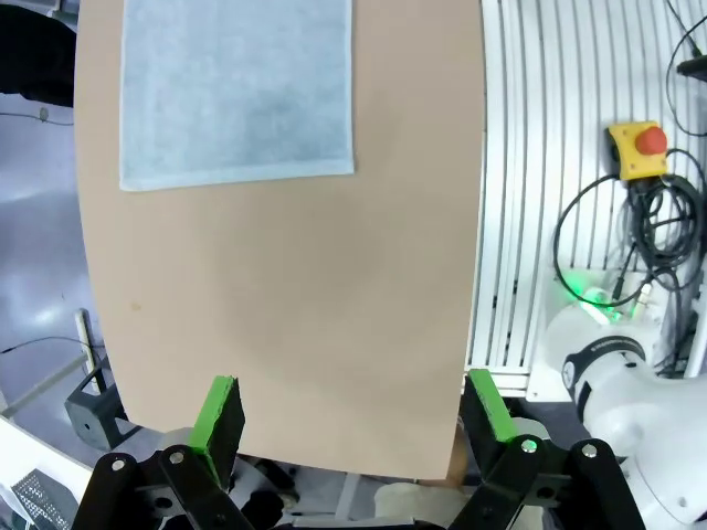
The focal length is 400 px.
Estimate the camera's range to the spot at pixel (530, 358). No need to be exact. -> Approx. 621 mm.
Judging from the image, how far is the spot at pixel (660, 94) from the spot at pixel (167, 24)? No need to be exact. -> Approx. 738 mm.
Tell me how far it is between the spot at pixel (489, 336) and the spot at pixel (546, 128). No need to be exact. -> Approx. 339 mm.
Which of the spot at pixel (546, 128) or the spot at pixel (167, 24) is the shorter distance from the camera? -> The spot at pixel (167, 24).
